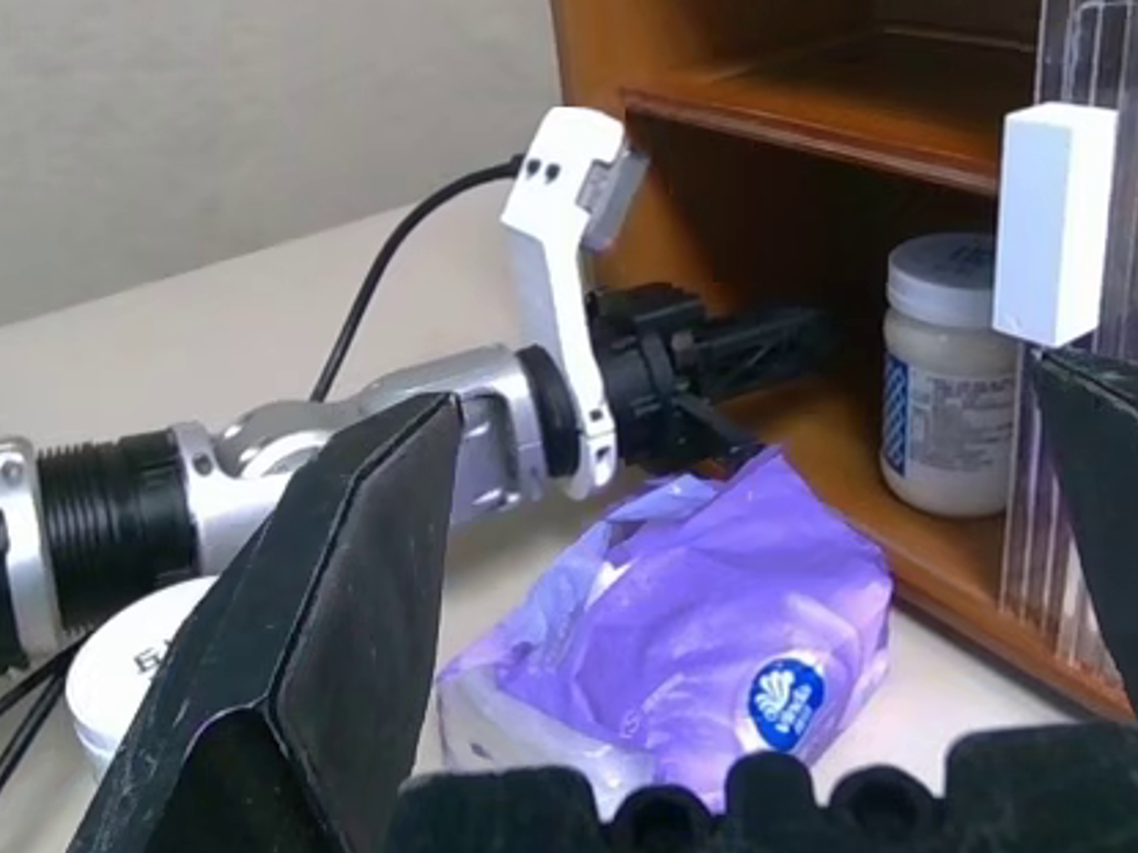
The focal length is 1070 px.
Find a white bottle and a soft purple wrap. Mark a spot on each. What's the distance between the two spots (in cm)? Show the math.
White bottle: at (950, 366), depth ≈ 36.3 cm
Soft purple wrap: at (708, 629), depth ≈ 28.9 cm
Offset in the image plane ≈ 11.2 cm
Depth offset = 36.3 - 28.9 = 7.4 cm
Total distance = sqrt(offset in the image plane^2 + depth offset^2) = sqrt(11.2^2 + 7.4^2) = 13.4 cm
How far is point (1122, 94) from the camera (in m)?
0.256
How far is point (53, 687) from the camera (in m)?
0.299
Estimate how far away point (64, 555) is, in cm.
28.4
